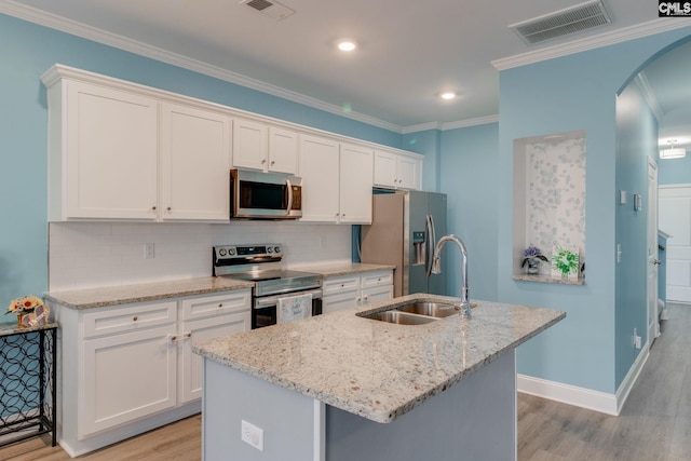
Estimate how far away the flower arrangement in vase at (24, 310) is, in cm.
257.2
